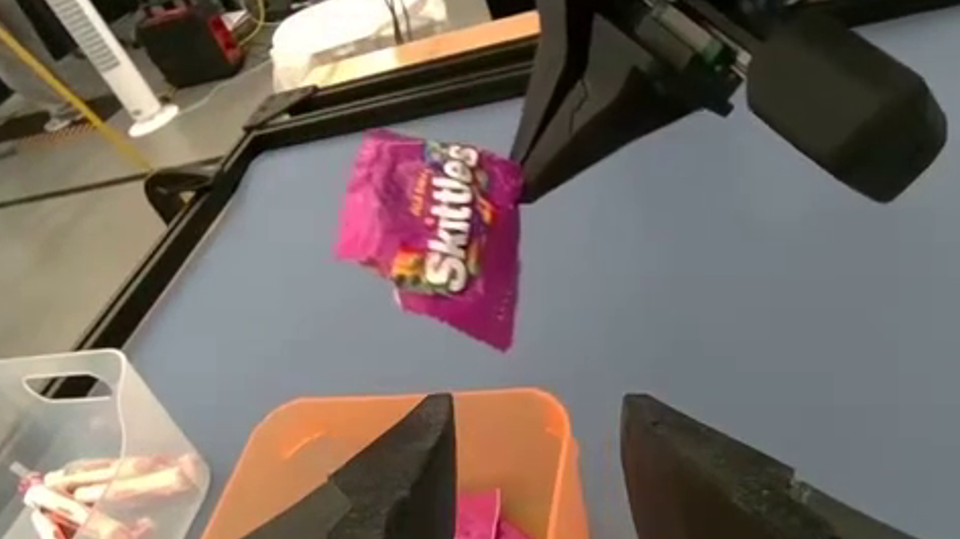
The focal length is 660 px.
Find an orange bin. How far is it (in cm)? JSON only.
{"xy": [519, 450], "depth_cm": 24.4}
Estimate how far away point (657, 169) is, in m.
0.408
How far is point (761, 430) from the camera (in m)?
0.261
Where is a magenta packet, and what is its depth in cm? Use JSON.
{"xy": [428, 214], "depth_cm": 21.7}
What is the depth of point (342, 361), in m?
0.378
